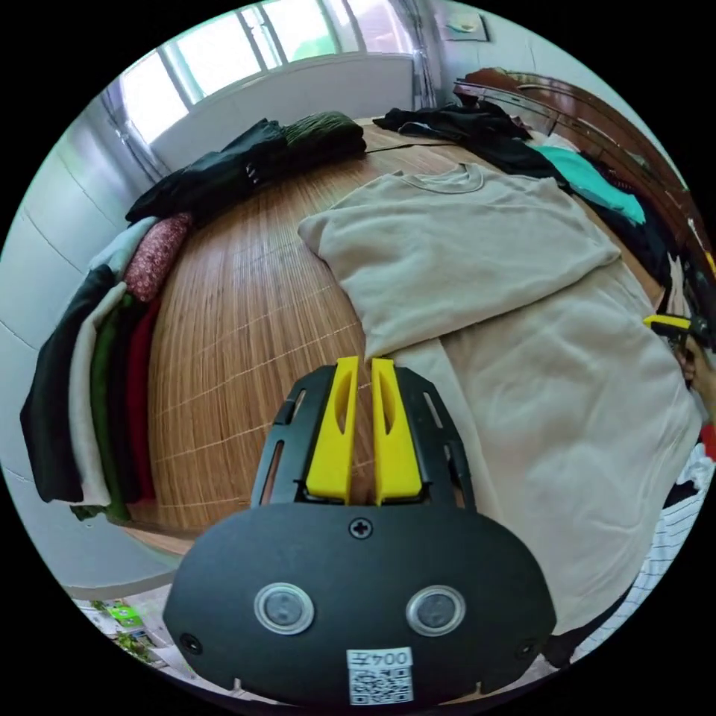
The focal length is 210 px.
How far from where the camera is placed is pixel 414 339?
0.415m

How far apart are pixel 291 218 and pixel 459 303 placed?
0.807 metres

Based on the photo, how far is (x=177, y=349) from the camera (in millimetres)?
615

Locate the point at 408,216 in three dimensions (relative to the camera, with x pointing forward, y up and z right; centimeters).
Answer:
(55.5, 46.9, 15.0)

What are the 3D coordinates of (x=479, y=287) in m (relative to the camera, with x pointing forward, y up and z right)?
(0.430, 0.185, 0.279)

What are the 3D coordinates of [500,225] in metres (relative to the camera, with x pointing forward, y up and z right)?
(0.508, 0.462, 0.462)

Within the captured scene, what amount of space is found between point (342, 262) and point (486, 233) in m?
0.456

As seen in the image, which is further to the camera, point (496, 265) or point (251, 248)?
point (251, 248)

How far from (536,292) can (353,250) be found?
20.17 inches

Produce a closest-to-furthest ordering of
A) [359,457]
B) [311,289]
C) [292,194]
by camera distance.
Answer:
1. [359,457]
2. [311,289]
3. [292,194]

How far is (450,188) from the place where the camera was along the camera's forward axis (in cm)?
63.1

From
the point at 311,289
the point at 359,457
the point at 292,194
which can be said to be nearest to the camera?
the point at 359,457

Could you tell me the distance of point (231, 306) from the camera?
632 millimetres

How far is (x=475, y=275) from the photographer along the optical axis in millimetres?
442

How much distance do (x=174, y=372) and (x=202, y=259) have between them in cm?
62.0

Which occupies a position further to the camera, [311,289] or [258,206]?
[258,206]

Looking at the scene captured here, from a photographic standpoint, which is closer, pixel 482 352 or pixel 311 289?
pixel 482 352

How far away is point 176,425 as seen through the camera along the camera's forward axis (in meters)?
0.510

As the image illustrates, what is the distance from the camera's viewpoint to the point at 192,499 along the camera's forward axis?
424 mm

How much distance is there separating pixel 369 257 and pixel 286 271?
0.975 ft

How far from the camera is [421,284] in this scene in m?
0.453

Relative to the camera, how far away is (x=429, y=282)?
1.481 ft

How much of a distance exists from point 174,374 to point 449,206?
1129mm
